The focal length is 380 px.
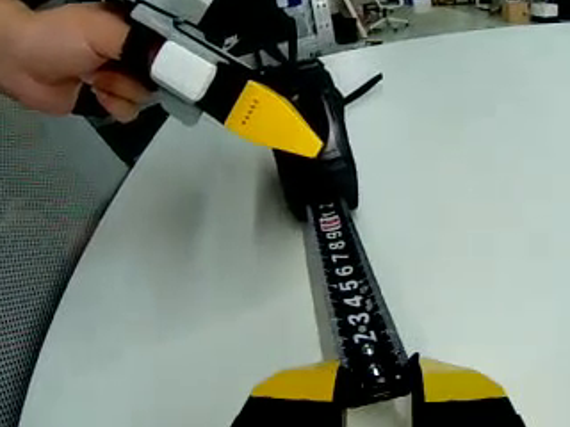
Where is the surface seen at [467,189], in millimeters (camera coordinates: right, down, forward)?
(112, -14, 213)

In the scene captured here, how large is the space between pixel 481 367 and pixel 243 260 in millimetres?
142

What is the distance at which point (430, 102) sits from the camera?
332mm

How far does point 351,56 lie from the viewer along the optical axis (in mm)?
547

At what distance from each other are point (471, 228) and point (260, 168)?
0.177 metres

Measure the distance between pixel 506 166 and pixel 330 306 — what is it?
0.543 feet

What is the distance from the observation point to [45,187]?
0.964 ft

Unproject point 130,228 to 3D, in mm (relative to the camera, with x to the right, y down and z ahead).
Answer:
(-126, 14, 289)

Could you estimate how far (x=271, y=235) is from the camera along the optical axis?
0.232 metres

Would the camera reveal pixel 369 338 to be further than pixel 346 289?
No

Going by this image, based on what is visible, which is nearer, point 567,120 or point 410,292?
point 410,292

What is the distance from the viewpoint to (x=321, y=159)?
0.200 metres

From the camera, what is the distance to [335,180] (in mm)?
201

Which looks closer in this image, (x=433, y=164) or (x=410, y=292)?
(x=410, y=292)

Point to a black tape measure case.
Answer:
[332, 139]

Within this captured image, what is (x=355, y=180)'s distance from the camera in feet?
0.681

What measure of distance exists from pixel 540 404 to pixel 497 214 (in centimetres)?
11.5

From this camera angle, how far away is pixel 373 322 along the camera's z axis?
130mm
